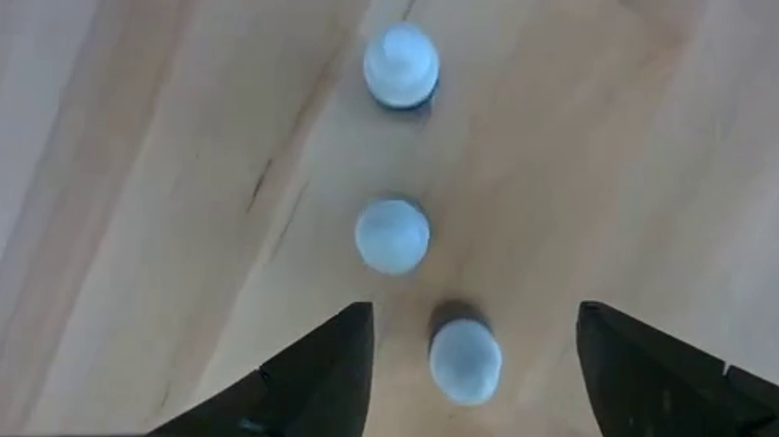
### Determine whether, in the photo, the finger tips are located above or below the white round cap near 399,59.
In the photo, the finger tips are below the white round cap near 399,59.

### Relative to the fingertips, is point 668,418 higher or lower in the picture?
Point 668,418 is lower in the picture.

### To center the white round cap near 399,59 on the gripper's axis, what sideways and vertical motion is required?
The alignment correction needed for the white round cap near 399,59 in gripper coordinates is 1.9 cm to the left and 5.4 cm up.

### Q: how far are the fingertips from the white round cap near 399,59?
The gap between the jaw tips and the white round cap near 399,59 is about 6.1 cm.

